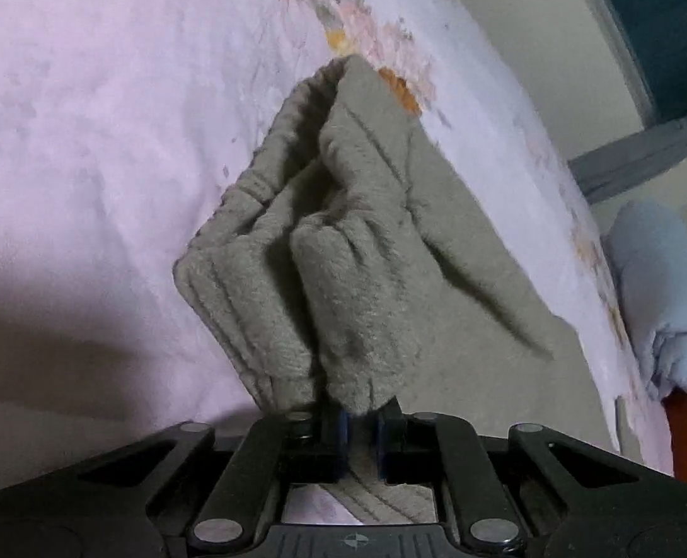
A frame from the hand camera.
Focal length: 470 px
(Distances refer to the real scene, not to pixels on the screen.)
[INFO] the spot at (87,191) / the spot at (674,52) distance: 215 cm
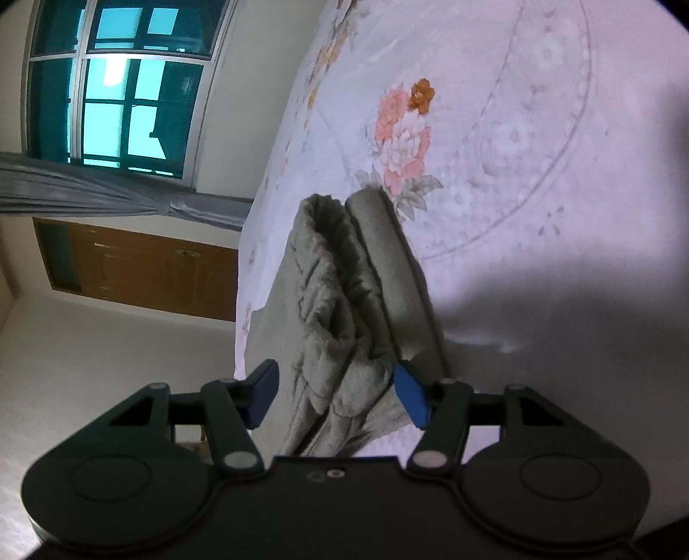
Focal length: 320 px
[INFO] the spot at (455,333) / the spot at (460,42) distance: 20 cm
